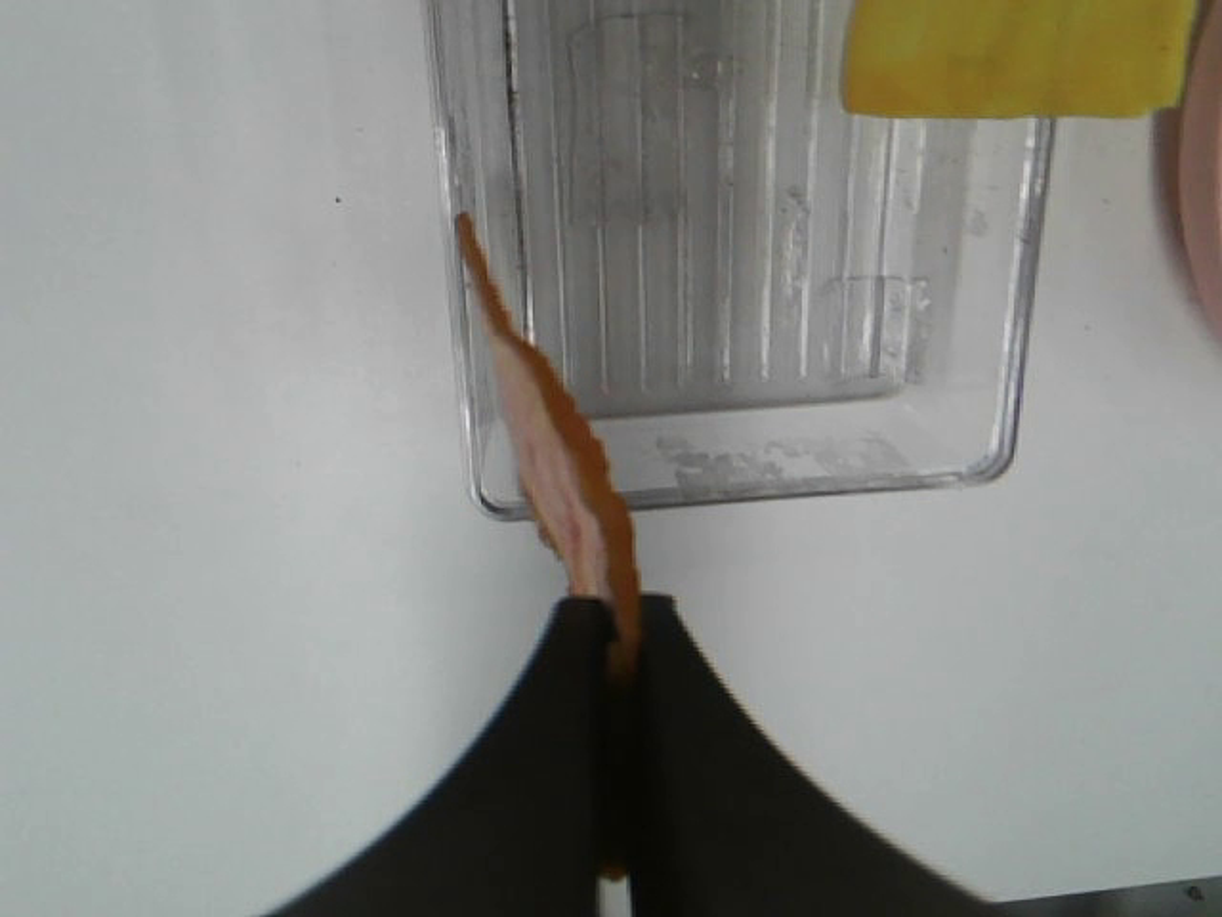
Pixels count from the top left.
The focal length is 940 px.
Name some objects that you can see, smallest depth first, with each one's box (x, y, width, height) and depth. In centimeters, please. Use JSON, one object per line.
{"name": "yellow cloth", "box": [844, 0, 351, 118], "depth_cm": 22.6}
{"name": "pink plate", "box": [1180, 2, 42, 327], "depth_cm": 24.2}
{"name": "clear plastic tray", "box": [426, 0, 626, 518], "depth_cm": 26.1}

